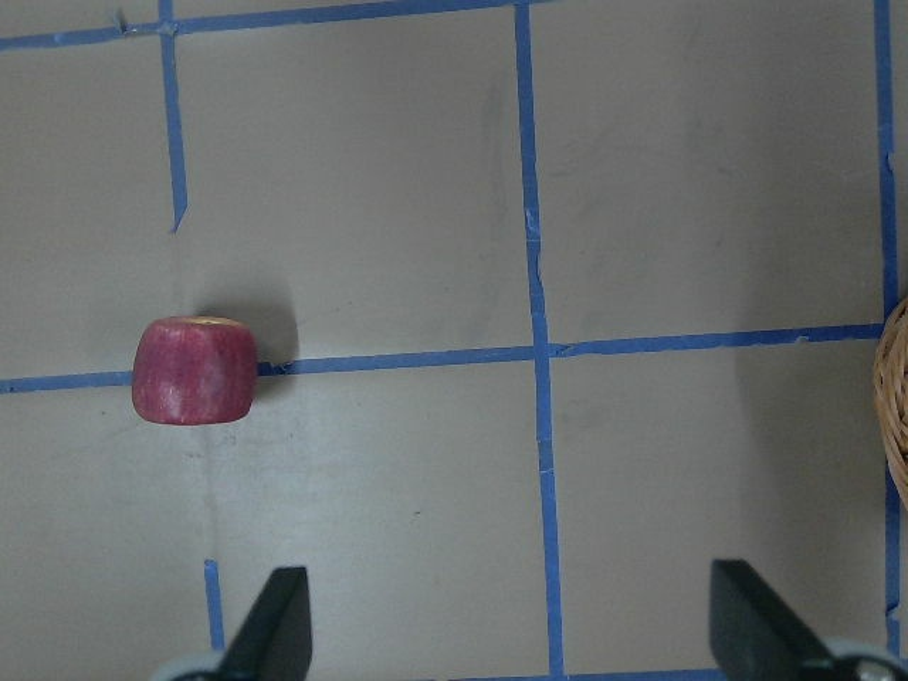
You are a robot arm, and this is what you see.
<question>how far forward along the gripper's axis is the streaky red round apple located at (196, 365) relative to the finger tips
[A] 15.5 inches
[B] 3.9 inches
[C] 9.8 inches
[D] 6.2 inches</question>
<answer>C</answer>
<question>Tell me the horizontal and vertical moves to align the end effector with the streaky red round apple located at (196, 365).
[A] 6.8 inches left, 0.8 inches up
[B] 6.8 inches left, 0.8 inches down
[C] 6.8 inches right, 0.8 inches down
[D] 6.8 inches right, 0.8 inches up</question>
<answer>A</answer>
